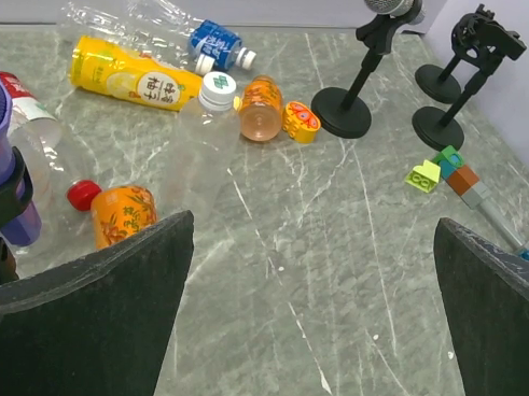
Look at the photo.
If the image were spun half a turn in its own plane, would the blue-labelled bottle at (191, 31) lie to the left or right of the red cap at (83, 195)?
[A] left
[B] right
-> [A] left
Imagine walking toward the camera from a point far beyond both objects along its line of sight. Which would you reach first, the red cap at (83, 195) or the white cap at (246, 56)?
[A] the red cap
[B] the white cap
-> [B] the white cap
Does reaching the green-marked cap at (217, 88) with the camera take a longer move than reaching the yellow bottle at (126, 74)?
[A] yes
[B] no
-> [B] no
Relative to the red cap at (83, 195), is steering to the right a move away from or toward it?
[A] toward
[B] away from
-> [B] away from
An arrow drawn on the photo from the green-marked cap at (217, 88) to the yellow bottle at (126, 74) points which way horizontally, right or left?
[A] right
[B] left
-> [B] left
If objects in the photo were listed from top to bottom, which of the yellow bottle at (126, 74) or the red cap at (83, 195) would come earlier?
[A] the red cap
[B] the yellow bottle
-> [B] the yellow bottle
